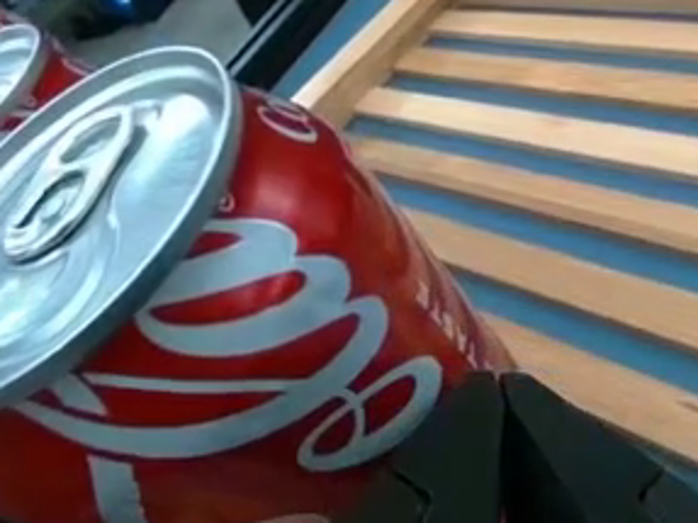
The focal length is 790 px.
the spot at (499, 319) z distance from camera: 9 inches
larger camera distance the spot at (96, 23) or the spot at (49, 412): the spot at (96, 23)
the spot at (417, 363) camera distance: 4 inches
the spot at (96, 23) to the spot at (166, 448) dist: 113 inches
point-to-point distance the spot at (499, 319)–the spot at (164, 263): 6 inches
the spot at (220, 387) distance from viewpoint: 4 inches
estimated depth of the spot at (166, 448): 4 inches
